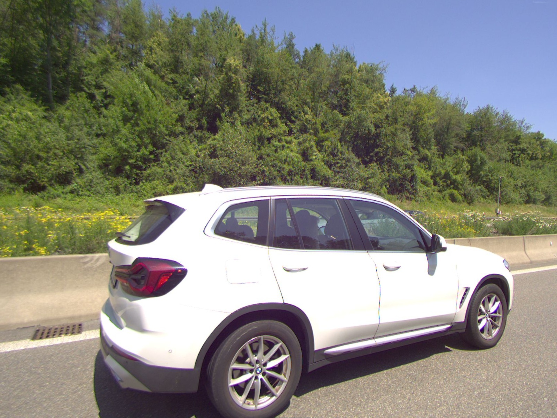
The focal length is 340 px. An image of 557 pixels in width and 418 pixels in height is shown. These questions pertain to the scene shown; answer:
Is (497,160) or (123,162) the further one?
(497,160)

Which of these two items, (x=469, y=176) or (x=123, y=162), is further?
(x=469, y=176)

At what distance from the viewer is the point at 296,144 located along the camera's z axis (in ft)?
144

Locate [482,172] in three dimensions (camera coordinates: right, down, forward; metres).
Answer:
(36.34, -6.29, 59.81)

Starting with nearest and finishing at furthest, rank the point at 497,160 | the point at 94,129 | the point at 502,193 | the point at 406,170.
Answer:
the point at 94,129
the point at 406,170
the point at 502,193
the point at 497,160

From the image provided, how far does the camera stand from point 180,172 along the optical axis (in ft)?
103

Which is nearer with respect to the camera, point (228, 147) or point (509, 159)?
point (228, 147)

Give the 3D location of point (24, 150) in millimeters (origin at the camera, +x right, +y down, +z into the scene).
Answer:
(-19776, -4397, 27519)

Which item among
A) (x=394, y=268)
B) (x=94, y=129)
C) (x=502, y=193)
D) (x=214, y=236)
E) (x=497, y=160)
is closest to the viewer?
(x=394, y=268)

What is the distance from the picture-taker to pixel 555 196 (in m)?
71.2

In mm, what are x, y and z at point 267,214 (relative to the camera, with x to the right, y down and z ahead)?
(-122, 58, 3738)

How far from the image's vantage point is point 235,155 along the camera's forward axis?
3247cm

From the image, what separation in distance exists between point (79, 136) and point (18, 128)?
4.65 metres

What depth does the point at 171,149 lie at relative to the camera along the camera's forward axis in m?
34.2

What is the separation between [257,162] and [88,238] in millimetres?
35552

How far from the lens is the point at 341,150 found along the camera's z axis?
43.4m

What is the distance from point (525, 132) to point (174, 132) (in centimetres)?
8010

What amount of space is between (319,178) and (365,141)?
17.0 metres

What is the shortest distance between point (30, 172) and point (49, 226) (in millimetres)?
30227

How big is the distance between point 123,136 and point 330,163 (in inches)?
924

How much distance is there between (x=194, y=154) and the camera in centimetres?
3136

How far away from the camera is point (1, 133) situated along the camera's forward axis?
1101 inches

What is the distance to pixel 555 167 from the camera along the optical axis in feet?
249
